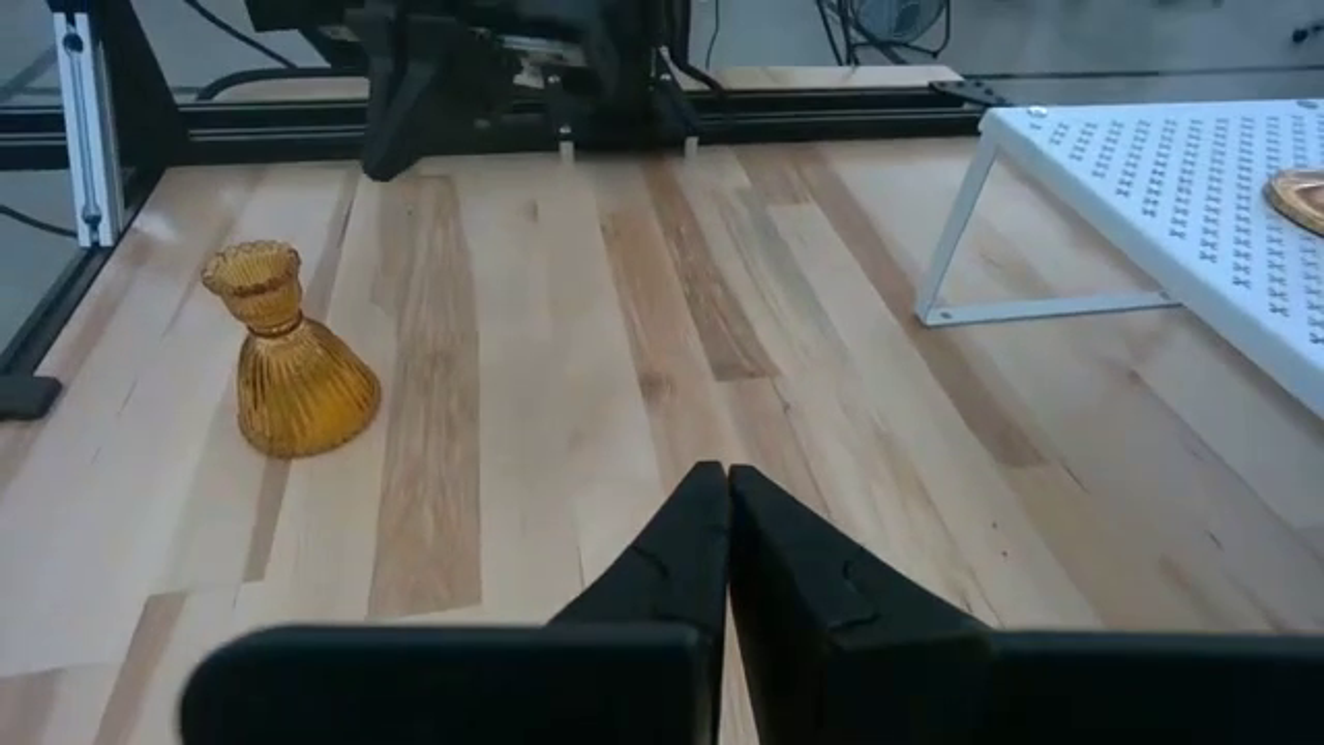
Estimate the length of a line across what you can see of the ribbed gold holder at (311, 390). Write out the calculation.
Actual size ≈ 9.9 cm
Opposite edges: (268, 243), (320, 452)
Size in pixels = √((320 − 268)² + (452 − 243)²) = 215 px
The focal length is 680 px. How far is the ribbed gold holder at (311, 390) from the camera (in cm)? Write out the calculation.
Depth = focal length × actual size / size in pixels = 680 × 9.9 / 215 = 31.3 cm
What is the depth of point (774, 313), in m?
0.425
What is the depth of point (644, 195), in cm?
51.7
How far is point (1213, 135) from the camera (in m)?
0.332
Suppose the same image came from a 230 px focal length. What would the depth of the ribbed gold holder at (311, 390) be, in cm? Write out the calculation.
Depth = focal length × actual size / size in pixels = 230 × 9.9 / 215 = 10.6 cm
